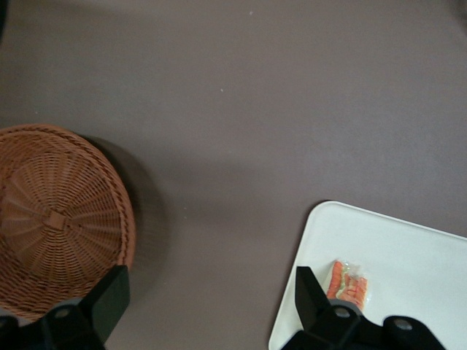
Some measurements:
Should the hand be moved left or right to match up with the basket located at column 62, row 222? -> left
Along the gripper's pointing direction, how far is the fingertip plane from the basket located at column 62, row 222? -> ~27.0 centimetres
